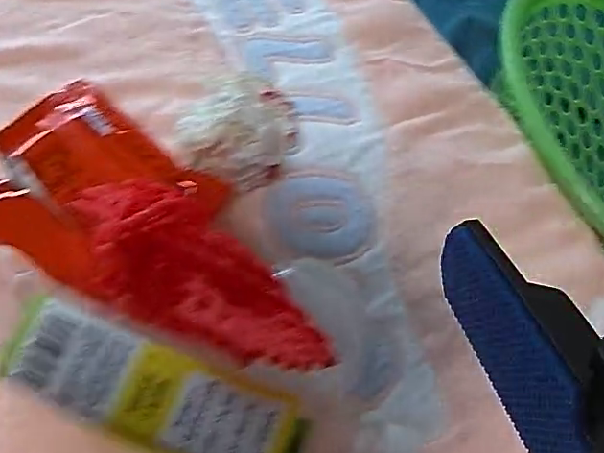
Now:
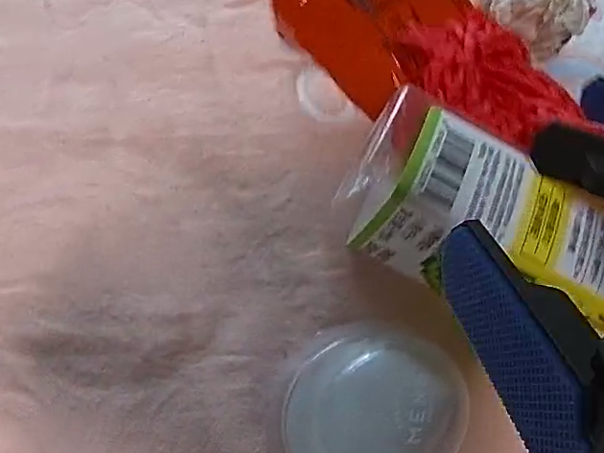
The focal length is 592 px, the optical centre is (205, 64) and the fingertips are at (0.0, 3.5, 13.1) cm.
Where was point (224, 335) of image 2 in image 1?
out of view
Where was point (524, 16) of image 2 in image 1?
[211, 154]
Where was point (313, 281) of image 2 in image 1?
out of view
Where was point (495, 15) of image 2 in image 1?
[180, 160]
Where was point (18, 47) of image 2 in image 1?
out of view
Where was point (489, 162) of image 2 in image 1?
[89, 345]
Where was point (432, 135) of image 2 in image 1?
[31, 324]
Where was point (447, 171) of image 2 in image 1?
[42, 354]
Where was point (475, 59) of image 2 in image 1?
[115, 233]
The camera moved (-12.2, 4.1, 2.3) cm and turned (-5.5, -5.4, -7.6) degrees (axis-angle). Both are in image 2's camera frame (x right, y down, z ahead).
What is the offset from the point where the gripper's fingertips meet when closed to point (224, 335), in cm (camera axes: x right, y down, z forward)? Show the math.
Match in image 1: out of view, so can't triangulate
Depth ~ 18.5 cm
Right of the camera ~ 0.6 cm
Down from the camera ~ 9.1 cm
From the fingertips = (right, down, depth) - fingertips = (0.6, 9.1, 18.5) - (0.0, 3.5, 13.1) = (0.6, 5.6, 5.4) cm
Between the fingers? no
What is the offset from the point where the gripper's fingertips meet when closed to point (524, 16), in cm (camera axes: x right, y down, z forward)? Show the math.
Match in image 1: (211, 154)
Lens distortion: too large to triangulate
Depth ~ 23.3 cm
Right of the camera ~ 14.1 cm
Down from the camera ~ -2.1 cm
From the fingertips = (right, down, depth) - fingertips = (14.1, -2.1, 23.3) - (0.0, 3.5, 13.1) = (14.1, -5.6, 10.2) cm
Between the fingers? no
